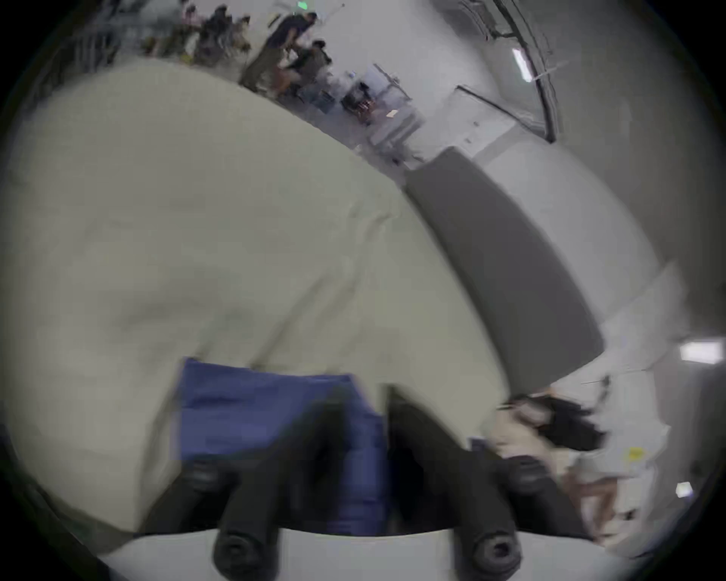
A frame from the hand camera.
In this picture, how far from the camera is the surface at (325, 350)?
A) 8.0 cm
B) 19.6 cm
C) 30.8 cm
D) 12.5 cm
C)
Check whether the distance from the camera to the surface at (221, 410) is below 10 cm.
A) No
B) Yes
A)
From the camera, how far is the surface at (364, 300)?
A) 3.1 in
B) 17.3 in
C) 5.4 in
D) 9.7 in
B)
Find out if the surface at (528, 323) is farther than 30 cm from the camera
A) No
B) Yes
B)
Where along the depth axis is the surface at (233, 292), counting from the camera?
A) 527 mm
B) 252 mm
B)
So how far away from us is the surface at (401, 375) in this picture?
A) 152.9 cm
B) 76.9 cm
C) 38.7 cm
C)
